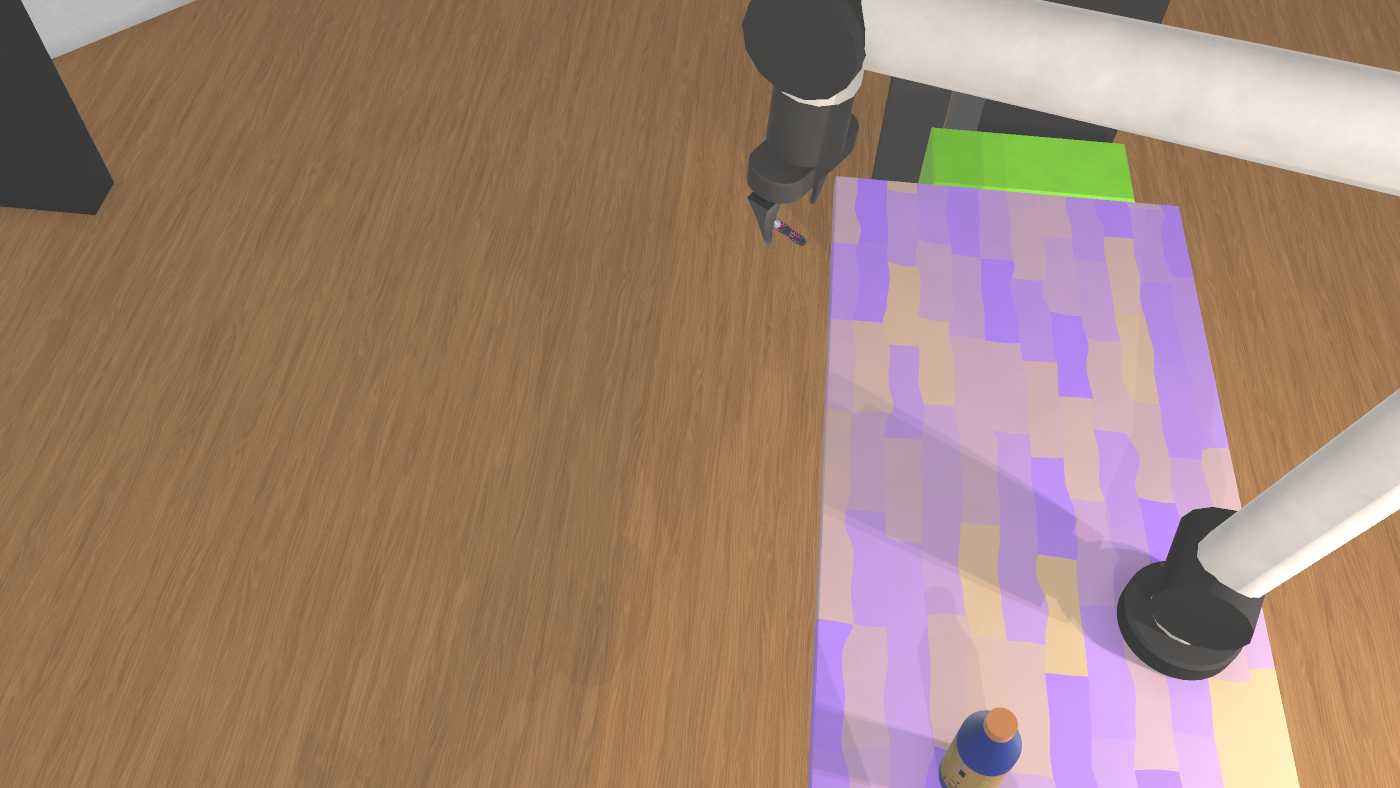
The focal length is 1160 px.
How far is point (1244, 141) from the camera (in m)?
0.830
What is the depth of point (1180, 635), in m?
1.259
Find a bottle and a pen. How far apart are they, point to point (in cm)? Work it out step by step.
Bottle: pixel (982, 751), depth: about 112.5 cm
Pen: pixel (789, 232), depth: about 119.0 cm
Gap across the image: about 54.3 cm
Depth gap = 119.0 - 112.5 = 6.5 cm
Straight-line distance = sqrt(gap across the image^2 + depth gap^2) = sqrt(54.3^2 + 6.5^2) = 54.7 cm
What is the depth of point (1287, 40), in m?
3.044
